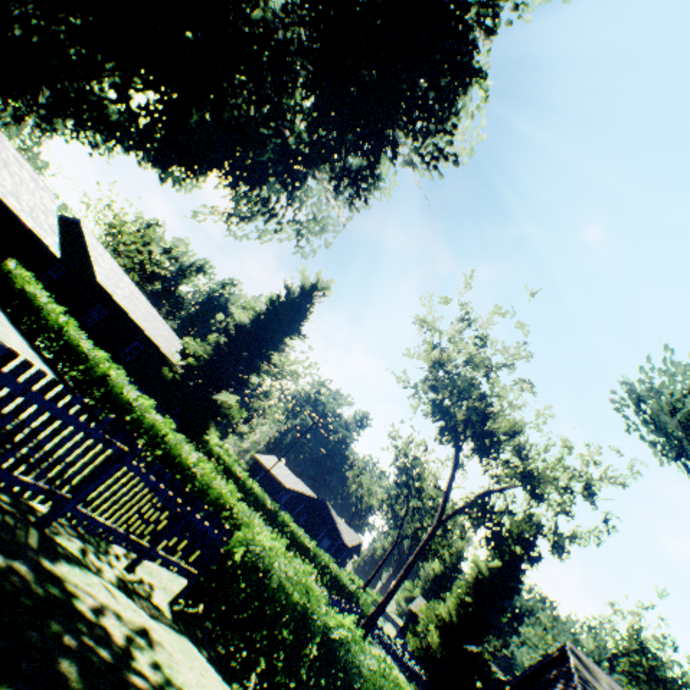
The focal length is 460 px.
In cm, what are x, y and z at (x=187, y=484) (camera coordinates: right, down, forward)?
(-603, 540, 1838)

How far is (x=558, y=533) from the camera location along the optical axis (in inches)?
1029

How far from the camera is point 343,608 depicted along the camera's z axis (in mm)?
26822

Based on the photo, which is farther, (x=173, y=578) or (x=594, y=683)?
(x=594, y=683)

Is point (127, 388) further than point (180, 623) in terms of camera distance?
Yes

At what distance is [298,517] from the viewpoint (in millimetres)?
71454

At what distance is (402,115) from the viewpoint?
16494 millimetres

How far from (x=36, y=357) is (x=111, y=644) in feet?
65.9

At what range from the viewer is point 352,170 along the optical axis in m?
15.9

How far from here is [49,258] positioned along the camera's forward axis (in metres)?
34.1

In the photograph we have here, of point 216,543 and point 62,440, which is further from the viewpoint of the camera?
point 216,543

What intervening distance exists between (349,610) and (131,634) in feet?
90.9

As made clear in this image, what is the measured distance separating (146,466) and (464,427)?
89.4 ft

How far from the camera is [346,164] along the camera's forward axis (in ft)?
52.3

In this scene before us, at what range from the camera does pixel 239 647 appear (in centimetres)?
931

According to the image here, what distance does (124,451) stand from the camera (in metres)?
6.25

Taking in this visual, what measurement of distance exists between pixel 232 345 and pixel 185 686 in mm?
37699

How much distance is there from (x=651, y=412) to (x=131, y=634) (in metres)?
17.2

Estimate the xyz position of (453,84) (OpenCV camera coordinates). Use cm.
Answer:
(413, -990, 1713)

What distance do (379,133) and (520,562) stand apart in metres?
35.1

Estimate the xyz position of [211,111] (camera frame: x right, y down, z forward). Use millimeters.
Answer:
(-5665, -10013, 20028)

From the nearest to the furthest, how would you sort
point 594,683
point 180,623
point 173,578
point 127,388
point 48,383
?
point 48,383
point 180,623
point 173,578
point 594,683
point 127,388

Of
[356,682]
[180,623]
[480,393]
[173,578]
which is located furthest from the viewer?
[480,393]
